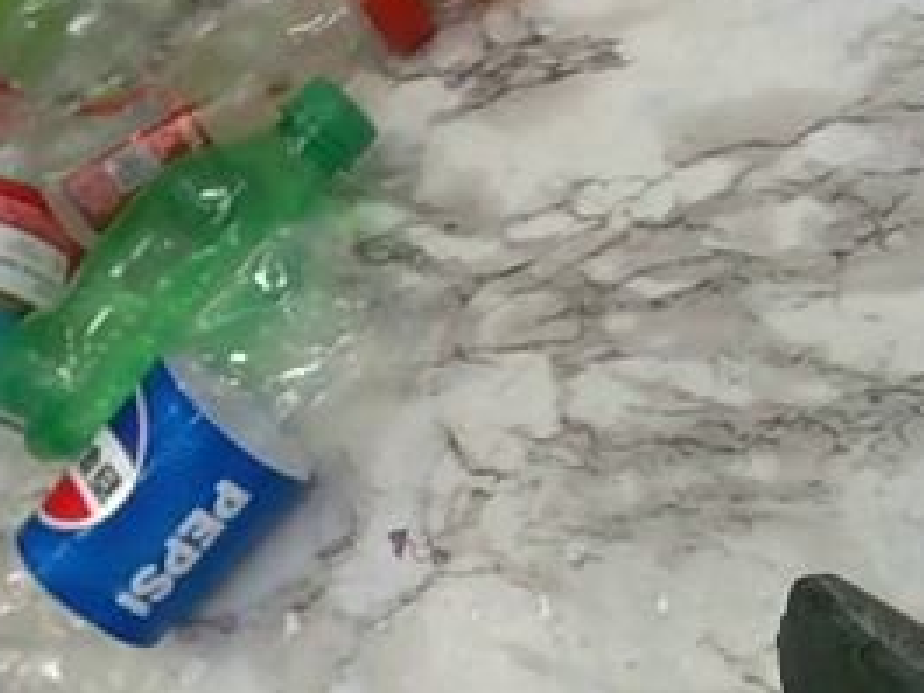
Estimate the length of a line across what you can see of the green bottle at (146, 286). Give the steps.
Physical size ≈ 15.3 cm
Edge pixels: (19, 416), (338, 92)
Size in pixels = sqrt((338 - 19)^2 + (416 - 92)^2) = 455 px
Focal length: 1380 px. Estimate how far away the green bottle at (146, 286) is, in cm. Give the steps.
Depth = focal length * physical size / size in pixels = 1380 * 15.3 / 455 = 46.4 cm
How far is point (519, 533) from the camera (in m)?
0.407
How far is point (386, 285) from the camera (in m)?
0.467
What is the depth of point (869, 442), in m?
0.358
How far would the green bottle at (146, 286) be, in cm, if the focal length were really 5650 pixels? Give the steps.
Depth = focal length * physical size / size in pixels = 5650 * 15.3 / 455 = 190.0 cm
